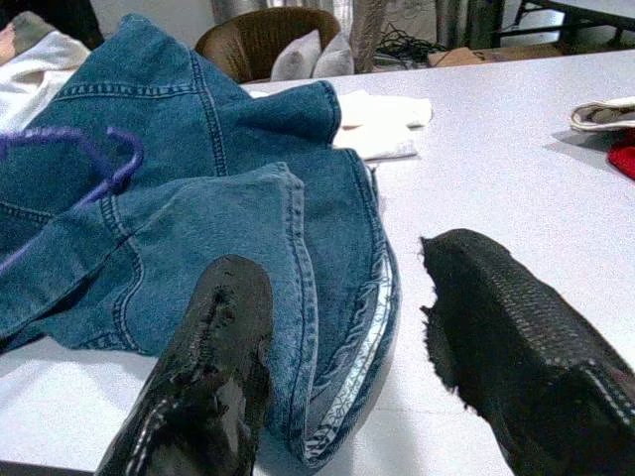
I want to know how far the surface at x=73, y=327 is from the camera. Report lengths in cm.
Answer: approximately 23.8cm
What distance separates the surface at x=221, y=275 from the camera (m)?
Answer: approximately 0.089m
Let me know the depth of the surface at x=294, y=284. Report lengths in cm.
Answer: approximately 20.6cm
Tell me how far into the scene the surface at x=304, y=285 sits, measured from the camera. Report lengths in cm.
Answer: approximately 20.8cm
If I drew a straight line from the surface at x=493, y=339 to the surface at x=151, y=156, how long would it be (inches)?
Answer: approximately 11.8in
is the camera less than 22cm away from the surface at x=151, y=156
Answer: nope
